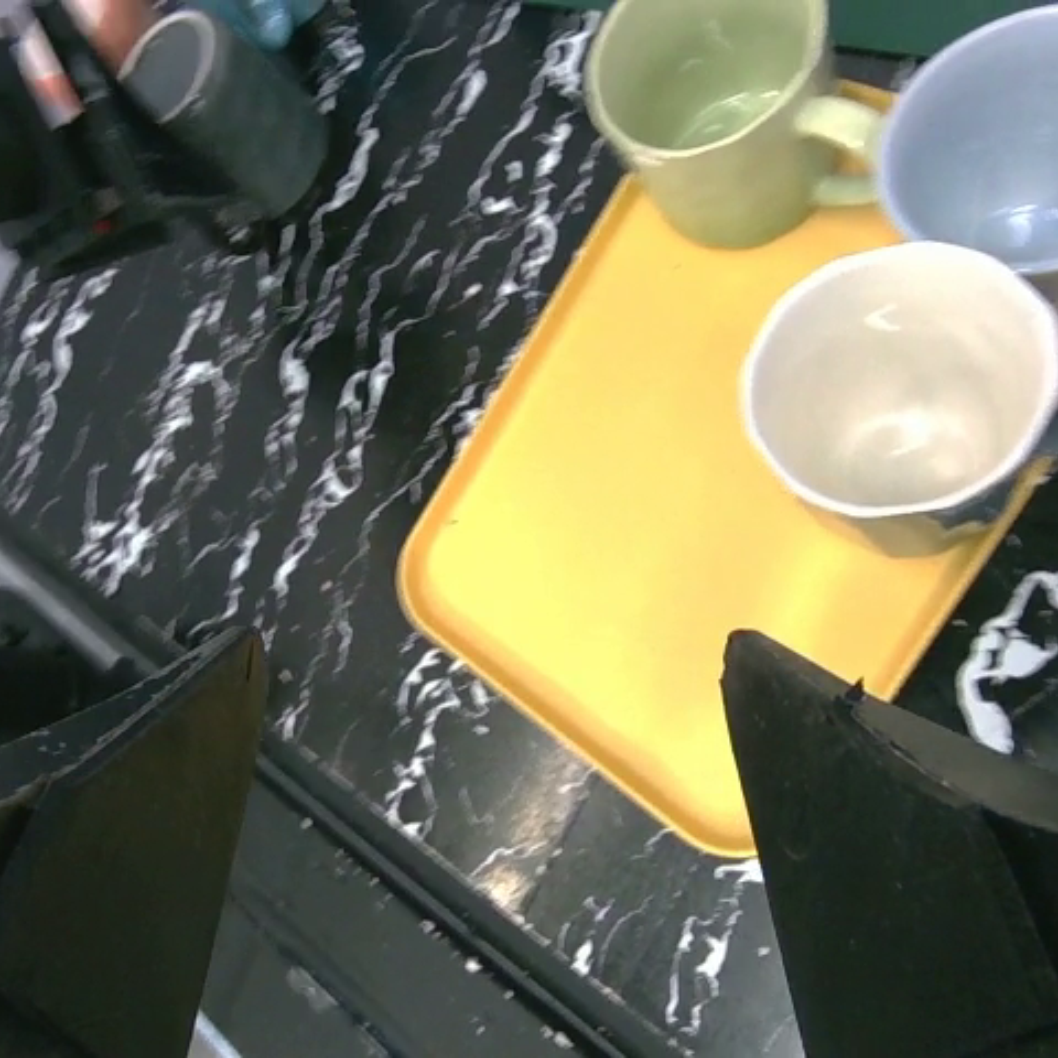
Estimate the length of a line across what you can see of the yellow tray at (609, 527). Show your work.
Physical size: about 22.1 cm
Opposite edges: (524, 348), (935, 630)
Size in the image = sqrt((935 - 524)^2 + (630 - 348)^2) = 498 px
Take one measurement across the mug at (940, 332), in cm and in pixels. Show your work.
Physical size: about 7.3 cm
Opposite edges: (892, 248), (1019, 469)
Size in the image = sqrt((1019 - 892)^2 + (469 - 248)^2) = 255 px
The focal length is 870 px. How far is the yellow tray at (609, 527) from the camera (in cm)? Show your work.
Depth = focal length * physical size / size in the image = 870 * 22.1 / 498 = 38.6 cm
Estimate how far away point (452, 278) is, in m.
0.464
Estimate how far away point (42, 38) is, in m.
0.373
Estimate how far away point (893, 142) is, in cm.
27.2
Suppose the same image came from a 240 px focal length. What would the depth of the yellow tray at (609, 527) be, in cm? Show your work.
Depth = focal length * physical size / size in the image = 240 * 22.1 / 498 = 10.7 cm
